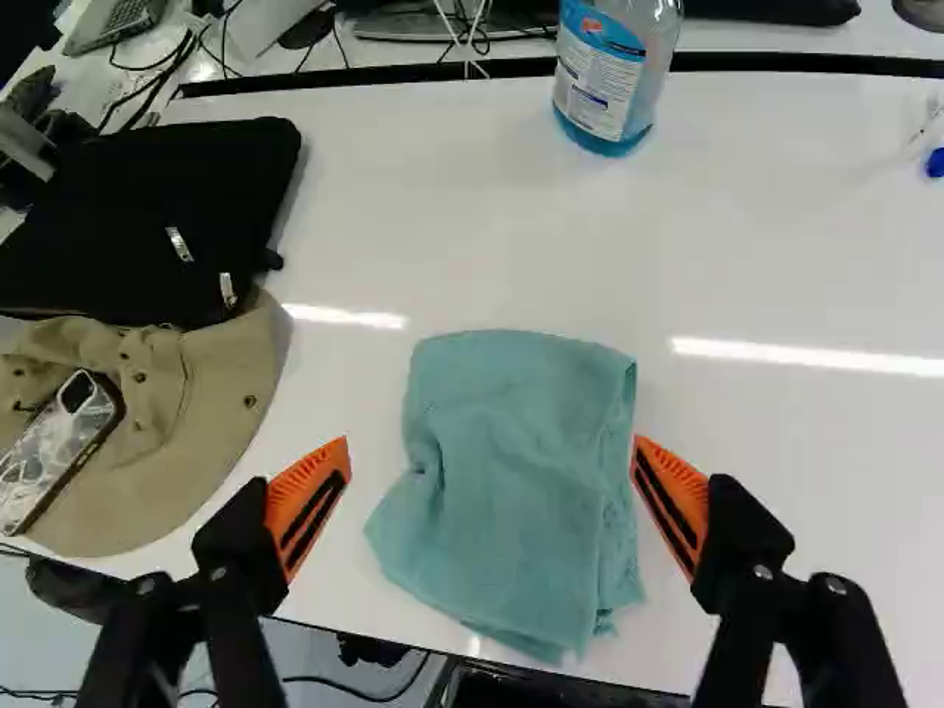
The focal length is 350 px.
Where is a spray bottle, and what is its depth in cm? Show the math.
Position in the image: (612, 75)
Edge pixels: (555, 70), (664, 78)
Span in the image = √((664 - 555)² + (78 - 70)²) = 109 px
True span ≈ 10.4 cm
Distance = focal length · true span / span in the image = 350 · 10.4 / 109 = 33.4 cm
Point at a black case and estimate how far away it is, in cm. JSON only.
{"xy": [164, 221], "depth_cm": 34.0}
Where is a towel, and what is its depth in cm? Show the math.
Position in the image: (516, 488)
Edge pixels: (408, 458), (634, 520)
Span in the image = √((634 - 408)² + (520 - 458)²) = 234 px
True span ≈ 17.4 cm
Distance = focal length · true span / span in the image = 350 · 17.4 / 234 = 26.0 cm
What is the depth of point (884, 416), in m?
0.26
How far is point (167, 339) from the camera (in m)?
0.32
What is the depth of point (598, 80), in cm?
31.7
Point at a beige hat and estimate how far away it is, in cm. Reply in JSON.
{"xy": [179, 421], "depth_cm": 32.0}
